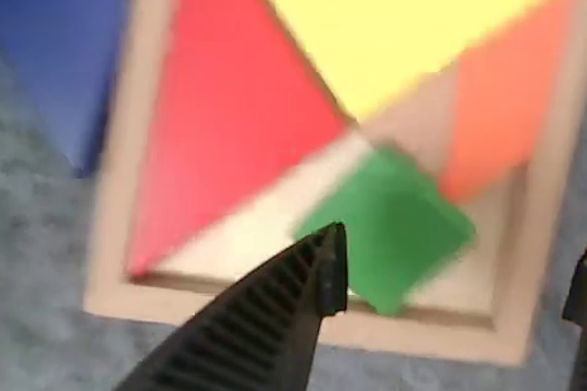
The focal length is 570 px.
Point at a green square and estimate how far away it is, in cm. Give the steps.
Location: (394, 224)
Edge pixels: (337, 183), (430, 276)
Apparent size = √((430 − 337)² + (276 − 183)²) = 132 px
Actual size ≈ 3.7 cm
Depth = focal length × actual size ÷ apparent size = 570 × 3.7 ÷ 132 = 16.0 cm
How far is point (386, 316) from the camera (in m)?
0.17
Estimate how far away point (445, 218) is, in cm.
15.7
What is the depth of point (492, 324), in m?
0.17
